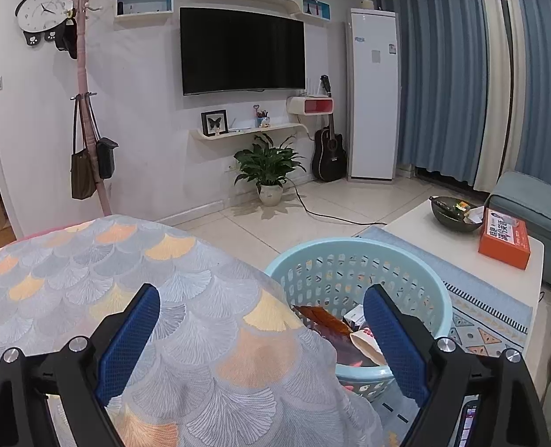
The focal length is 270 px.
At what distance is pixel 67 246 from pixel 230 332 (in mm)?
265

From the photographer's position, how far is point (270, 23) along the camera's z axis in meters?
1.657

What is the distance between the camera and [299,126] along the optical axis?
2.277 metres

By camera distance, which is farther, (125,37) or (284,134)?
(284,134)

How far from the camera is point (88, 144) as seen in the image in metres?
1.114

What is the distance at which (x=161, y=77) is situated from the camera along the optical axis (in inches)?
56.44

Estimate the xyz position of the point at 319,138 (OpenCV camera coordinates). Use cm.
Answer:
(41.9, -79.7, 243.6)

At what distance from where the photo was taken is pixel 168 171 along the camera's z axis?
1715 millimetres

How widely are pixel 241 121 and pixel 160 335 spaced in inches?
76.68

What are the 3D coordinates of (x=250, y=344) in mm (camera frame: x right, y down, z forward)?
(-17, 86, 178)

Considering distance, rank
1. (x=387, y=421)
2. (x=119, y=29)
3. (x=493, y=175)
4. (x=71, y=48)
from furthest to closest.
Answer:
(x=493, y=175)
(x=119, y=29)
(x=71, y=48)
(x=387, y=421)

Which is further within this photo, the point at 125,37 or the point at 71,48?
the point at 125,37

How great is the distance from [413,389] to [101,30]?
74.83 inches

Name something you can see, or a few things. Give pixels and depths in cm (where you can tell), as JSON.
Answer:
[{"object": "orange box", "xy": [505, 237]}, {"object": "bowl", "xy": [447, 217], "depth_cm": 91.5}, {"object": "trash", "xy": [335, 325], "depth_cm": 42.0}, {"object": "coffee table", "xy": [419, 226], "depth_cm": 97.3}, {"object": "basket", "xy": [432, 283], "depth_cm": 34.2}]

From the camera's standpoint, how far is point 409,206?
2.064 metres

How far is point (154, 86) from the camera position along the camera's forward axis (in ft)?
4.705

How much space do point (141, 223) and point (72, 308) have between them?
159 millimetres

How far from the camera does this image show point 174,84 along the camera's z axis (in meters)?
1.505
